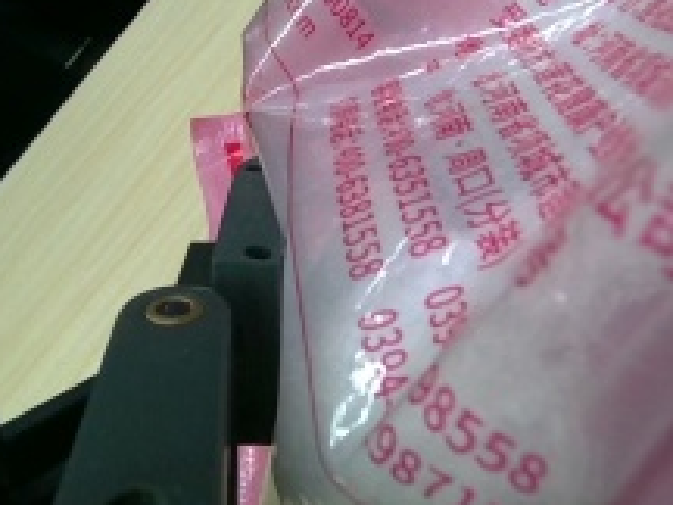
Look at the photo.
The nearer to the camera, of pixel (397,369) and pixel (85,250), is pixel (397,369).
